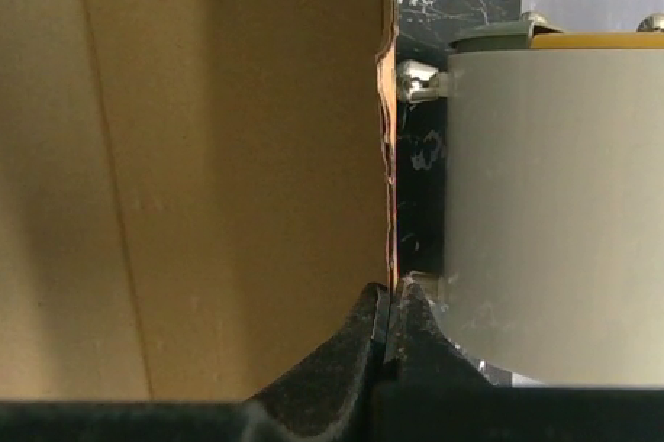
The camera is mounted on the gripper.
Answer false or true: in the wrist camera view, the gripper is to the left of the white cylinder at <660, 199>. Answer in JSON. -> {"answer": "true"}
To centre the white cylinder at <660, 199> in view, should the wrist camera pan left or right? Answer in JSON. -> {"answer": "right"}
